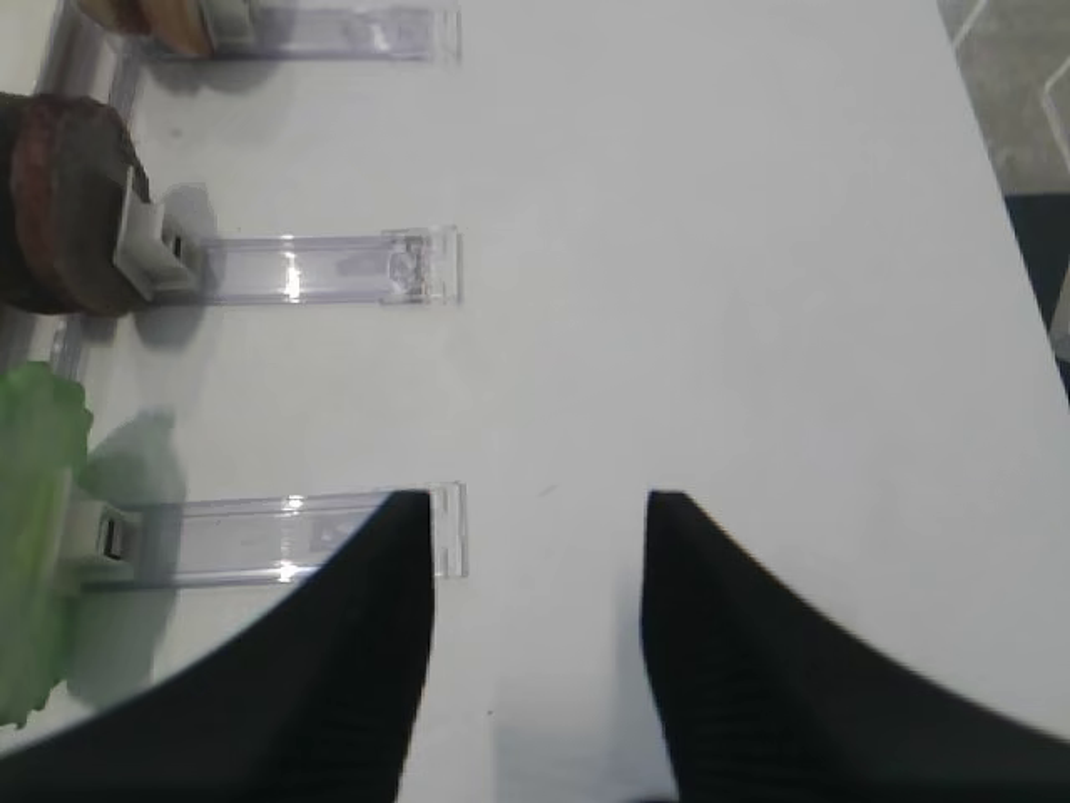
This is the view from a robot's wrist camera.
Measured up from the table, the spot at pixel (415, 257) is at 0.0 centimeters.
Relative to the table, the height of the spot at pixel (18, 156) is 9.4 centimeters.
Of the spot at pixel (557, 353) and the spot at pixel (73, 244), the spot at pixel (73, 244) is higher.
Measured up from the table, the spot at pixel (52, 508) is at 5.1 centimeters.
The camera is 33.6 centimeters above the table.
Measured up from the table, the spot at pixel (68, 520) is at 4.5 centimeters.
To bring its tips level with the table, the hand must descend 21.4 centimeters.
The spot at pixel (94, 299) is 4.8 centimeters above the table.
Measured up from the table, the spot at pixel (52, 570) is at 4.6 centimeters.
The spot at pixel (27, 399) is 7.3 centimeters above the table.
